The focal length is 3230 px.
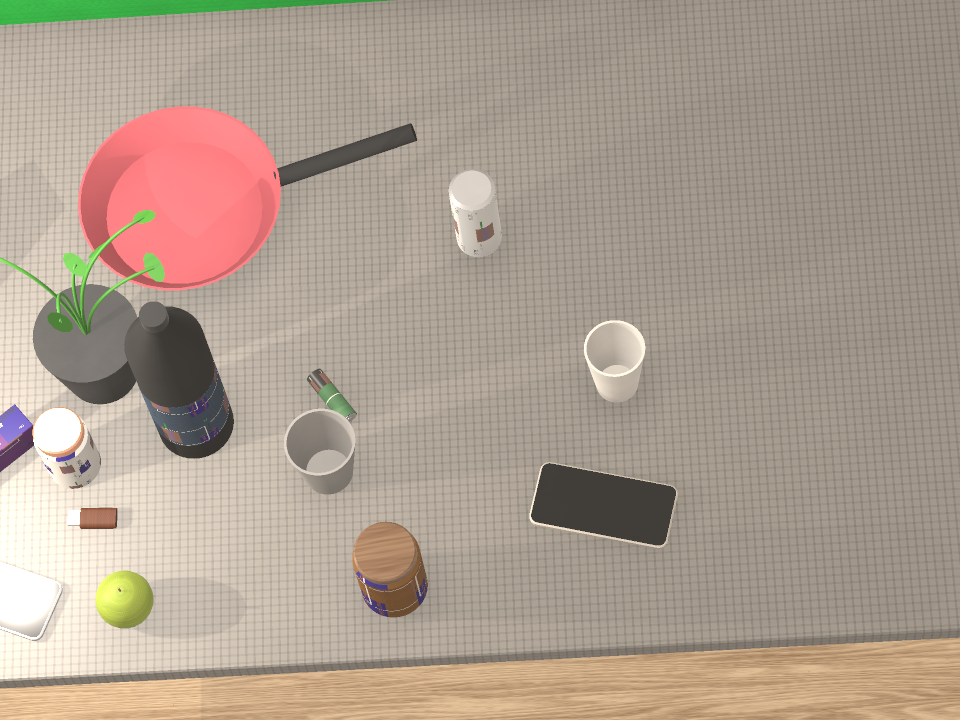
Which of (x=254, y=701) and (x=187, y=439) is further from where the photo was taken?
(x=254, y=701)

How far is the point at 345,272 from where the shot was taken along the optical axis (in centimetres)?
378.6

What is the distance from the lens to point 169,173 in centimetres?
384.8

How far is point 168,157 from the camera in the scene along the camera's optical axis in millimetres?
3856

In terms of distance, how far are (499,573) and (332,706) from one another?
0.930m

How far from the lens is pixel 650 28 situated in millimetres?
3885

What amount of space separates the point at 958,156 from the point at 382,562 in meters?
0.857

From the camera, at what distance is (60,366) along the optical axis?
143.41 inches

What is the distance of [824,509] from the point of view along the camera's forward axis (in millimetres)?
3630

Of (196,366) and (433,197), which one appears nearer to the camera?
(196,366)

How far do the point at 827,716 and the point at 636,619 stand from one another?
0.922 metres

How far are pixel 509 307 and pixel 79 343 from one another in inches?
19.66

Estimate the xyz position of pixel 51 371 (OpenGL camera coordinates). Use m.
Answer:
(-0.483, -0.013, -3.641)

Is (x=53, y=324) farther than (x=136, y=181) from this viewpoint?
No

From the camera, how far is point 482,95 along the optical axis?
386.5cm

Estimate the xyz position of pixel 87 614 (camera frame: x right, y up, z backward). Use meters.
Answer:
(-0.442, -0.287, -3.641)

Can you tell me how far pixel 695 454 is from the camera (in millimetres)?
3667
